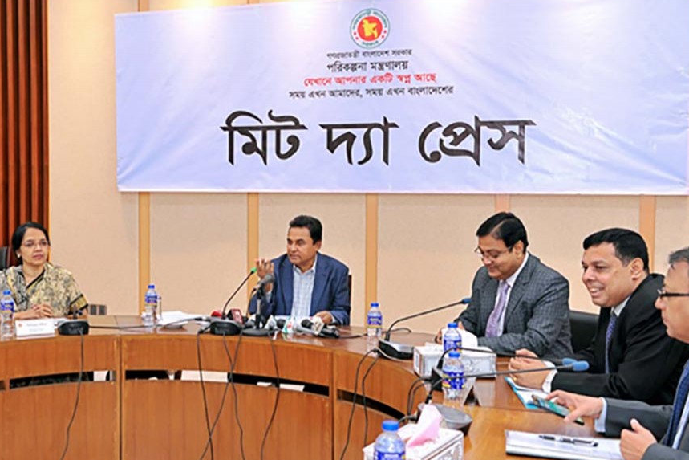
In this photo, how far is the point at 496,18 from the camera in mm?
4014

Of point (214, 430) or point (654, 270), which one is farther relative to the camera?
point (654, 270)

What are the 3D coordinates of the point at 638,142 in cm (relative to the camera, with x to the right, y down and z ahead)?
(158, -47, 376)

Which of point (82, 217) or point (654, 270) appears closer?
point (654, 270)

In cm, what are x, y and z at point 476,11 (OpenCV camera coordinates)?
(77, -127, 405)

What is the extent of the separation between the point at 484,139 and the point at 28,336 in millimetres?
2626

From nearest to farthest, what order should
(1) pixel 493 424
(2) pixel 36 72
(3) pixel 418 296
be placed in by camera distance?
(1) pixel 493 424 → (3) pixel 418 296 → (2) pixel 36 72

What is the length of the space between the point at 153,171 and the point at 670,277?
3810 mm

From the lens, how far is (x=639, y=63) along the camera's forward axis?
372cm

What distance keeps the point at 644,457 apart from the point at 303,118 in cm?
331

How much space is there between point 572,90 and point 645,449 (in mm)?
2702

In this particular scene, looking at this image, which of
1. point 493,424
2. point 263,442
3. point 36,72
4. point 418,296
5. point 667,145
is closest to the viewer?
point 493,424

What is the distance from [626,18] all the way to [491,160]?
3.43ft

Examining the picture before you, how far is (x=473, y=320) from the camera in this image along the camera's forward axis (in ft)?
10.5

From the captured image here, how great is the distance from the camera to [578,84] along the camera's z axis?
3863 mm

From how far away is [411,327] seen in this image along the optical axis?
4484 millimetres

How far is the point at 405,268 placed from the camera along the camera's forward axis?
4461 millimetres

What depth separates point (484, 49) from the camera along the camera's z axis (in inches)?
160

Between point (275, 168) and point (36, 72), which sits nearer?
point (275, 168)

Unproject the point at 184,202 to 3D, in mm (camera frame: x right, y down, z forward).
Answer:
(-1126, -192, 4948)

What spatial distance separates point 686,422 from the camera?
162 cm

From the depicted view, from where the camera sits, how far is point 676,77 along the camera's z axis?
12.1ft

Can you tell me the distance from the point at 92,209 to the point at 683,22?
4052 mm
